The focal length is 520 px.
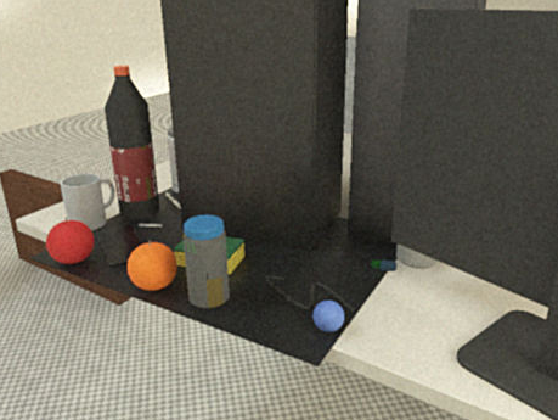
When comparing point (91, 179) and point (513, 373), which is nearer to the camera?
point (513, 373)

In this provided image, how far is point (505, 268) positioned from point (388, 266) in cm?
23.1

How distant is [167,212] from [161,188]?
0.158 m

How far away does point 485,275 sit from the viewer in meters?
0.699

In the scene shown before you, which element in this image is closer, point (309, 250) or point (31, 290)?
point (309, 250)

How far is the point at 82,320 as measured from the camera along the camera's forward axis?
2197 mm

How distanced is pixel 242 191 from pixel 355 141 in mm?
223

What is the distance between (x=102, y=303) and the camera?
2.314m

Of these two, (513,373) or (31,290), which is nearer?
(513,373)

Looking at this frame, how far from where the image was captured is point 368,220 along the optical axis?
0.977m

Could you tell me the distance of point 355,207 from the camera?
0.977m

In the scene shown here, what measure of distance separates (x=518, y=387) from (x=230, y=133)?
580mm

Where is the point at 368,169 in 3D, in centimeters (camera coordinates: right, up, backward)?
(16.1, 7.2, -93.8)

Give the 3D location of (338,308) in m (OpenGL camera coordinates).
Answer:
(0.082, -0.136, -0.721)

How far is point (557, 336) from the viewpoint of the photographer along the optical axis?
0.618m

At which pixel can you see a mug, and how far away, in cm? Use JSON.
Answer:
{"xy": [86, 199], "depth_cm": 101.5}

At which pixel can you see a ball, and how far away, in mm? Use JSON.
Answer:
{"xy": [328, 315], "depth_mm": 712}

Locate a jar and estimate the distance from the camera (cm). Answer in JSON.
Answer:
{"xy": [206, 261], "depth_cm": 74.7}

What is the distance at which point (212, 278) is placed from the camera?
29.96 inches

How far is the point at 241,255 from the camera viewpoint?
0.917 m
